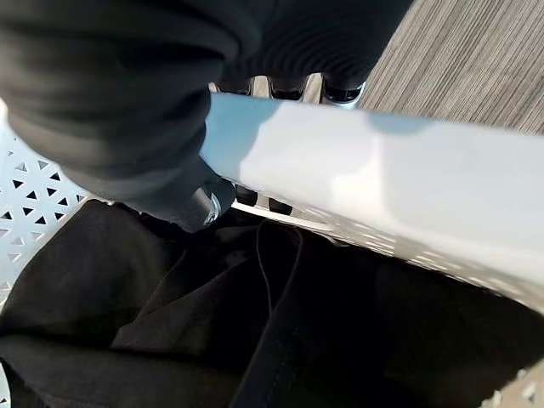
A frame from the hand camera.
the spot at <132, 251>-the spot at <461, 238> closer to camera - The spot at <461, 238>.
the spot at <212, 376>-the spot at <344, 210> closer to camera - The spot at <344, 210>.
the spot at <410, 128>-the spot at <414, 354> closer to camera - The spot at <410, 128>.
the spot at <48, 190> depth estimate - 6.7 inches.
